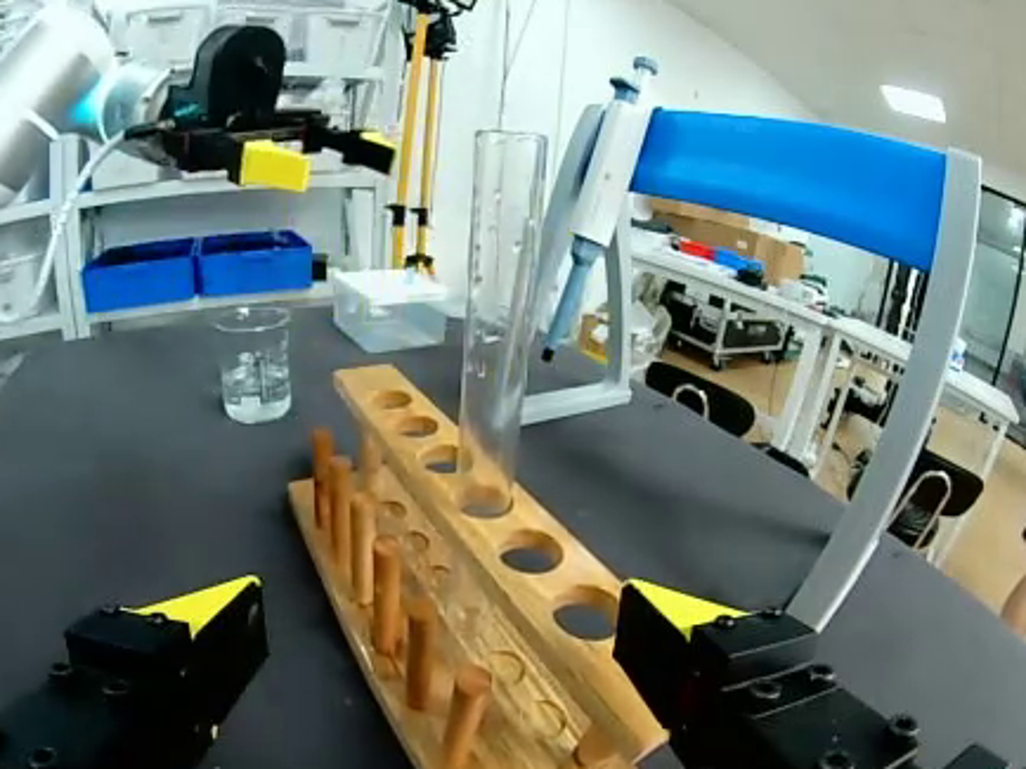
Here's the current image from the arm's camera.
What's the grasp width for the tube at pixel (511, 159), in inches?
0.8in
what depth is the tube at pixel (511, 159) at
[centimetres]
11.8cm
